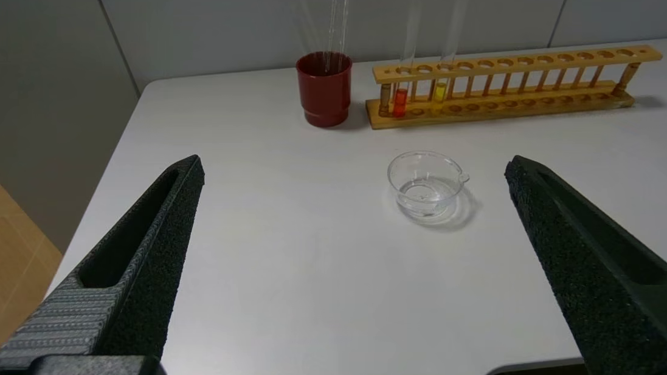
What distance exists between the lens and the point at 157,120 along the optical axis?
620 mm

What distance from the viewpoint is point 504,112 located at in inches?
23.02

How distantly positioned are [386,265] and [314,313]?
0.09m

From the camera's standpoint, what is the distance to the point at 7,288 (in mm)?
1300

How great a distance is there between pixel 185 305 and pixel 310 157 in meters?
0.25

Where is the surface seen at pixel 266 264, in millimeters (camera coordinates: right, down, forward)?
(-73, 83, 425)

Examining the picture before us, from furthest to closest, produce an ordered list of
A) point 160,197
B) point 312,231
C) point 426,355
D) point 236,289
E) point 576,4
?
1. point 576,4
2. point 312,231
3. point 236,289
4. point 426,355
5. point 160,197

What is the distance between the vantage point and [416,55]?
752 millimetres

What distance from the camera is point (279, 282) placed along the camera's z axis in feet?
1.34

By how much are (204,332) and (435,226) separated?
0.27 metres

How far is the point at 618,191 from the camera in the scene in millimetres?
479

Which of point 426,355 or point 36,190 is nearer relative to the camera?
point 426,355

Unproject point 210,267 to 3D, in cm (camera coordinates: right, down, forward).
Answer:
(-13.4, 8.7, 42.5)

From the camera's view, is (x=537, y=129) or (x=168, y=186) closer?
(x=168, y=186)

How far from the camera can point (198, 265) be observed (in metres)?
0.43

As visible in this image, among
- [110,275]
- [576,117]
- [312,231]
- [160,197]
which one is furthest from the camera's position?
[576,117]

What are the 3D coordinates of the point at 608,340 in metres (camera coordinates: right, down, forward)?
(0.055, 0.031, 0.080)

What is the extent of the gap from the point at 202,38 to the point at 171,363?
555 mm

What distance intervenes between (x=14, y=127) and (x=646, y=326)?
3.467 ft

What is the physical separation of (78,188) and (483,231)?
0.95 meters

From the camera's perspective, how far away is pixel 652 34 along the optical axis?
75.9 centimetres

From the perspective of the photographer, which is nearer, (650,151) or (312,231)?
(312,231)

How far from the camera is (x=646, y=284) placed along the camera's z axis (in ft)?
0.27
